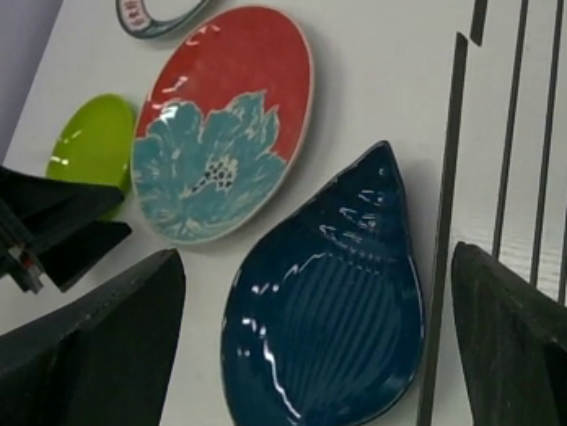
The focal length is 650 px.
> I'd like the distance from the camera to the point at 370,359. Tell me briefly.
It's roughly 398 mm from the lens.
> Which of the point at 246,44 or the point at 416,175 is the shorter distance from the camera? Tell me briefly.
The point at 416,175 is nearer.
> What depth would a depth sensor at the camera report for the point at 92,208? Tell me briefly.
It's roughly 531 mm from the lens.
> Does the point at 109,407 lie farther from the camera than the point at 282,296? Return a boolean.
false
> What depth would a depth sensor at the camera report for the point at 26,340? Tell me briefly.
Close to 95 mm.
